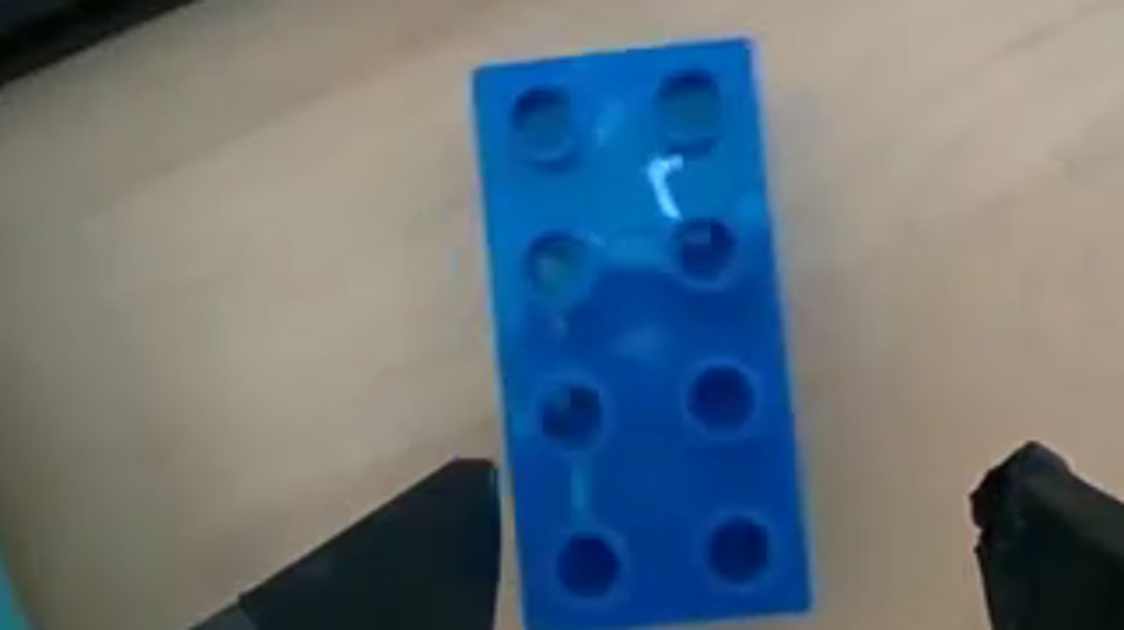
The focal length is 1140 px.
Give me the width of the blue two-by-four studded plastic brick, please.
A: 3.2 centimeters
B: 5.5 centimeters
A
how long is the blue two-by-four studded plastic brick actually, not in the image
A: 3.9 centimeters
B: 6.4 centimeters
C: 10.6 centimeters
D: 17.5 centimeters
B
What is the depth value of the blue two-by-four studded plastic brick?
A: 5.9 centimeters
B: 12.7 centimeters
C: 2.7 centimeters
B
